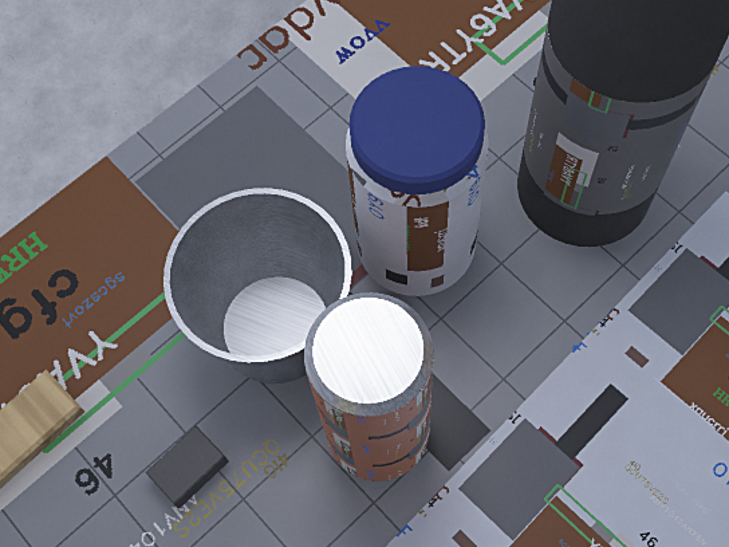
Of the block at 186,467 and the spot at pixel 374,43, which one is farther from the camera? the spot at pixel 374,43
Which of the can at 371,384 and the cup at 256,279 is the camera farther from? the cup
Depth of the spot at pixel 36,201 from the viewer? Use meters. 1.600 m
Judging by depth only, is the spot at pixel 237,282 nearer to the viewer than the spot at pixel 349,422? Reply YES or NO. NO
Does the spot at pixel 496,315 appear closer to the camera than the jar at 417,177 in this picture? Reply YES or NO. NO
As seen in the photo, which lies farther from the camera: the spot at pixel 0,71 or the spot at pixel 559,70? the spot at pixel 0,71
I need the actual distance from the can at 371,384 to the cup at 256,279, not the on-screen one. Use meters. 0.176 m
